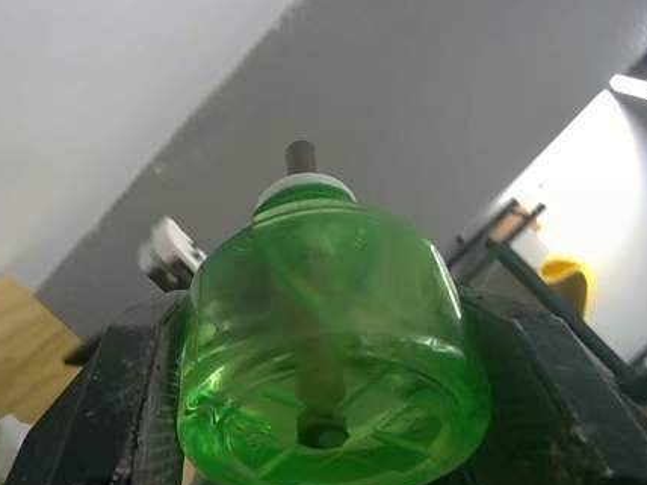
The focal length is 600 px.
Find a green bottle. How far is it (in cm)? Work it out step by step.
Location: (336, 387)
Edges: (185, 339), (469, 339)
Size in pixels = 469 − 185 = 284 px
True size ≈ 3.9 cm
Depth = focal length × true size / size in pixels = 600 × 3.9 / 284 = 8.2 cm
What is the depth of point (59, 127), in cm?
46.4
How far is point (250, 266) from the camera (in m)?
0.09
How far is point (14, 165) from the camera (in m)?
0.45
